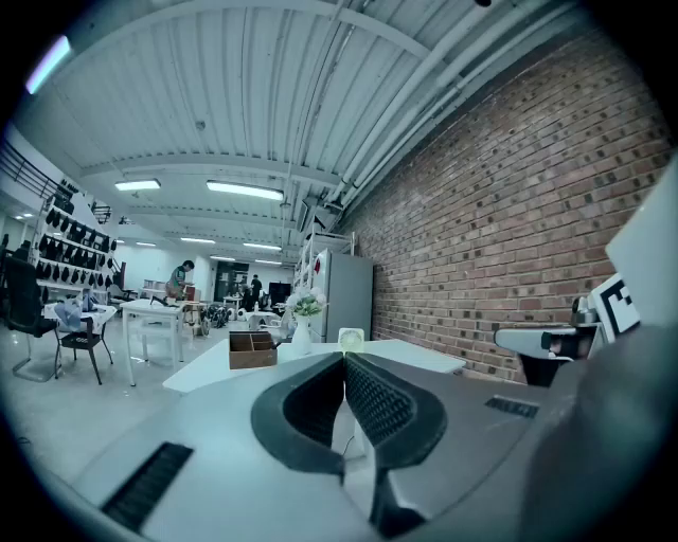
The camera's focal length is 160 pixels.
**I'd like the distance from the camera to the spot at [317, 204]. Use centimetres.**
267.5 centimetres

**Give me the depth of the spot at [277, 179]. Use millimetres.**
2313 millimetres

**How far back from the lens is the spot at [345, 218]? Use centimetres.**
284.3 centimetres

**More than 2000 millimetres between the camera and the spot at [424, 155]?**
No

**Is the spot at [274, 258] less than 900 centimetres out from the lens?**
Yes

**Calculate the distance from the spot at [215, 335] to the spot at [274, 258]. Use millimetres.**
2449 millimetres

